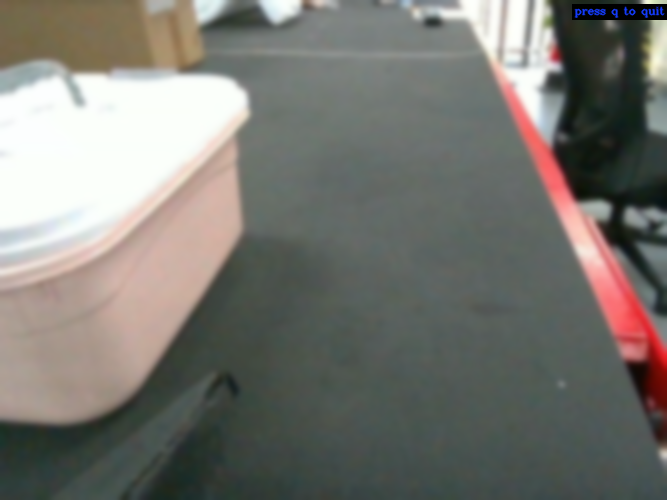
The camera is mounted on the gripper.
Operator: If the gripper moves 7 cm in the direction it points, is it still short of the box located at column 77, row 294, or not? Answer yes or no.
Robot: Yes.
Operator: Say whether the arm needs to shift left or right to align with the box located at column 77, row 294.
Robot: Left, judging by the image.
